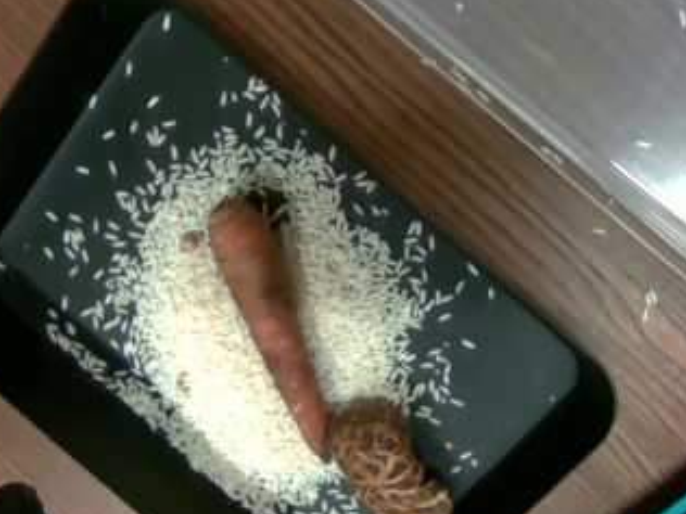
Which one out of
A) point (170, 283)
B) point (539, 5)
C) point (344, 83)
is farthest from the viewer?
point (170, 283)

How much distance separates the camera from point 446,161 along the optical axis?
302mm

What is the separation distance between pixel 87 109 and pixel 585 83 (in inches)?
8.58

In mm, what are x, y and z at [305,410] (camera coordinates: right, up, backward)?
(-16, -68, -312)

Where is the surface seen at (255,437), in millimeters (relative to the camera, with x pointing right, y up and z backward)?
(-41, -85, -333)

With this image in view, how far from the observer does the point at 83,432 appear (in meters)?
0.333

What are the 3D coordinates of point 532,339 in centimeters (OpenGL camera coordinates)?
(8.4, -3.6, -30.4)

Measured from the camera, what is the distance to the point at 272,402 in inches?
12.93

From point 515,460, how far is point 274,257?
14.1cm

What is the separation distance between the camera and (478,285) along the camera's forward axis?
1.002ft

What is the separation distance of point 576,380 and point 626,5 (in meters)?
0.157

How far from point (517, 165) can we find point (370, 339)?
10.0 centimetres

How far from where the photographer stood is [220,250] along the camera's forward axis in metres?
0.300

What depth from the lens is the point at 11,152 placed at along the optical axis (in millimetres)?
313

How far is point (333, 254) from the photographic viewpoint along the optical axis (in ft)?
1.033

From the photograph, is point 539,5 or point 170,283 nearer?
point 539,5

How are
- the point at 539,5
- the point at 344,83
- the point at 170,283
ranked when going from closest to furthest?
the point at 539,5 → the point at 344,83 → the point at 170,283

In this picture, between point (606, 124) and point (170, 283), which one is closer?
point (606, 124)

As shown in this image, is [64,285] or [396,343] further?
[64,285]

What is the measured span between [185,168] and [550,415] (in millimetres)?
197

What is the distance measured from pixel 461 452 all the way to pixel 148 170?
192mm

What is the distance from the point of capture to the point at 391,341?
0.316 metres

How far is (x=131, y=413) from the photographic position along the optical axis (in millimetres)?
350
